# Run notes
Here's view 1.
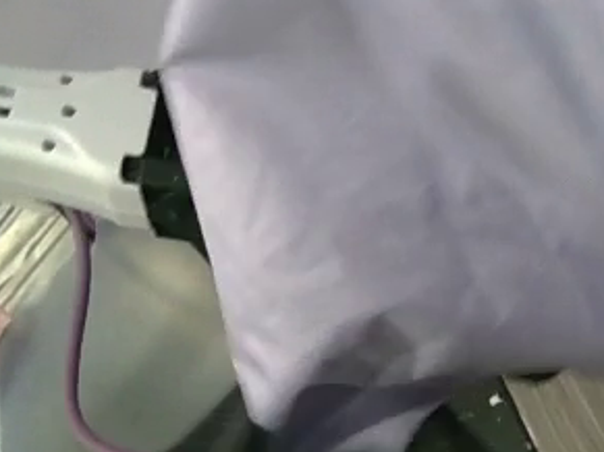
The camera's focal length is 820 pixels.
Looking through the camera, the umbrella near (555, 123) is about 4.5 in away.
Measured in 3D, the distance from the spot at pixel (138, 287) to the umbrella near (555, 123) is 22.7 in.
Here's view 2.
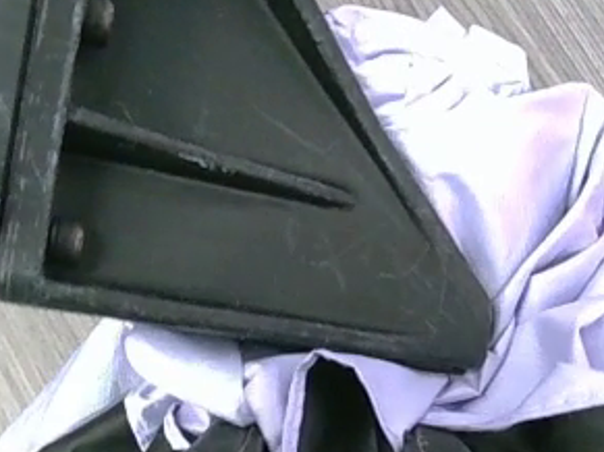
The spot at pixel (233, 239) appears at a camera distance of 4.7 in.
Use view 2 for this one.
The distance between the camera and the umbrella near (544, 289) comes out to 5.5 in.
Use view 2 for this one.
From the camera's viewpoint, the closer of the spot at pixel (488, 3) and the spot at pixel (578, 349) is the spot at pixel (578, 349).
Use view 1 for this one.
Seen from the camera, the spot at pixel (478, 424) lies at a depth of 14.5 in.
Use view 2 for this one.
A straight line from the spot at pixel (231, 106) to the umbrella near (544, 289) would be 2.5 in long.
